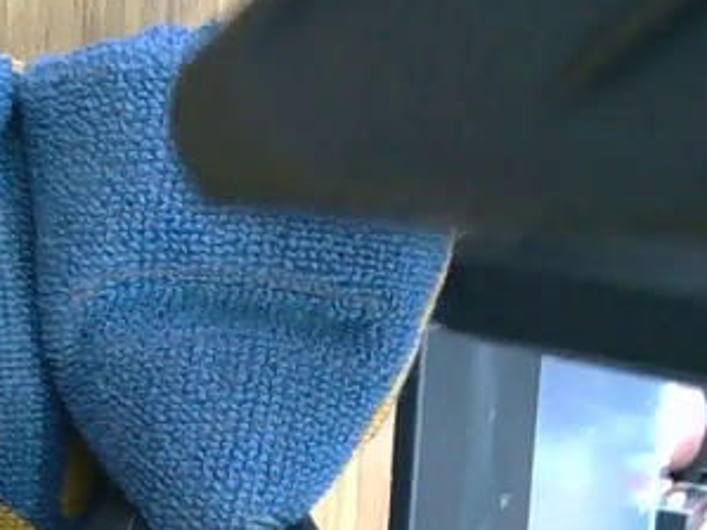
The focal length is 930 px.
Camera-to-point at column 585, row 474 range? -> 501 mm
The point at column 24, row 507 and the point at column 301, row 147: which is further from the camera? -> the point at column 24, row 507
How far do you reckon the point at column 585, row 474 is from the point at column 24, row 507? -> 423 mm
Find out if the point at column 98, row 401 is farther than 60 mm from the camera
Reply YES or NO. -> YES
How far does the camera sit from the point at column 270, row 526? -> 114 mm
